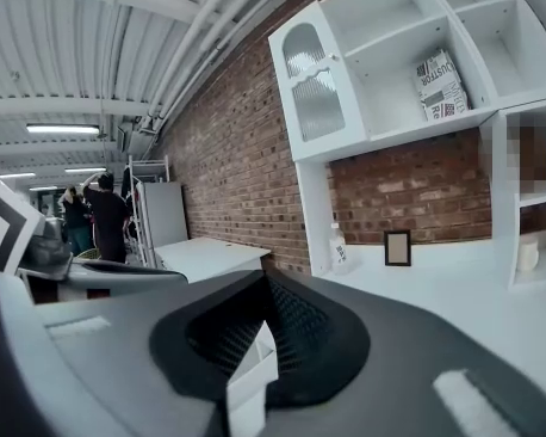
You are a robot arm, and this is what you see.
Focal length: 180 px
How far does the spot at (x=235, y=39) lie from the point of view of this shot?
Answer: about 1.0m
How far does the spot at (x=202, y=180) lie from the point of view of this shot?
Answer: about 1.9m
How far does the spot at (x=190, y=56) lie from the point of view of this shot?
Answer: about 1.2m
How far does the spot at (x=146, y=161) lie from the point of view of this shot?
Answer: about 2.3m
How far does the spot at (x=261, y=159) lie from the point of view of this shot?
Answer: about 1.2m
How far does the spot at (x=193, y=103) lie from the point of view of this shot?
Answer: about 1.8m
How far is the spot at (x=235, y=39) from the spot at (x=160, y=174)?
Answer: about 2.4m
